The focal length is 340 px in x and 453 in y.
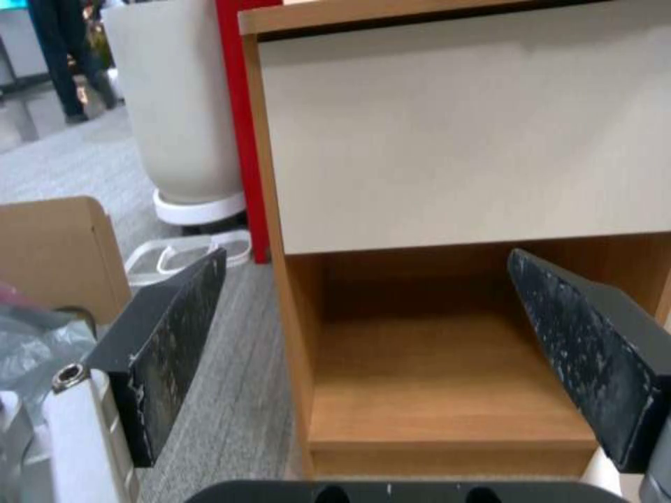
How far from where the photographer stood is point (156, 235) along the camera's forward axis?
1.093 meters

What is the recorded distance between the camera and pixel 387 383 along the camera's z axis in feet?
1.618

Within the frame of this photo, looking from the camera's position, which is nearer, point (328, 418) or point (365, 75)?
point (365, 75)

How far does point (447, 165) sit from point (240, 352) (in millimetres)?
513

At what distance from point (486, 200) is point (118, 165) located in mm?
1945

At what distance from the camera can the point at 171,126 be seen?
34.39 inches

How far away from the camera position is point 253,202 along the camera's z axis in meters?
0.854

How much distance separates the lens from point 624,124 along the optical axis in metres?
0.273

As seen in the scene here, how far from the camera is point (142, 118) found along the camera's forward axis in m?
0.882

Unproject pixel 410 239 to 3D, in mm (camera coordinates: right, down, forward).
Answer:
(71, -8, 328)

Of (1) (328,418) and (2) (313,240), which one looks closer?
(2) (313,240)

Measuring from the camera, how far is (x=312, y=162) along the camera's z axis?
30.4 centimetres

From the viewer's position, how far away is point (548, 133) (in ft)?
0.923

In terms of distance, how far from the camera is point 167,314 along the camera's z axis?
0.089 metres

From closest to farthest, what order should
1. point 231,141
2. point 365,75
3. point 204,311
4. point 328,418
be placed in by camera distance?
1. point 204,311
2. point 365,75
3. point 328,418
4. point 231,141

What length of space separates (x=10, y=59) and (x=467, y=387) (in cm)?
622.4

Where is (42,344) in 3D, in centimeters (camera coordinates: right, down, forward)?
(-43.1, 10.4, 49.2)

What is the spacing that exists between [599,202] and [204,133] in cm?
85.7

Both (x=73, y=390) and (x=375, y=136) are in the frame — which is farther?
(x=375, y=136)

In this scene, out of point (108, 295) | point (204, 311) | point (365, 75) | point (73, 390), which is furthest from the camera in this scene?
point (108, 295)

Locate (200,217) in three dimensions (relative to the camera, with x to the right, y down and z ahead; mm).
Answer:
(-389, -70, 969)

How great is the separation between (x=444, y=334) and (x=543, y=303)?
47.4 cm
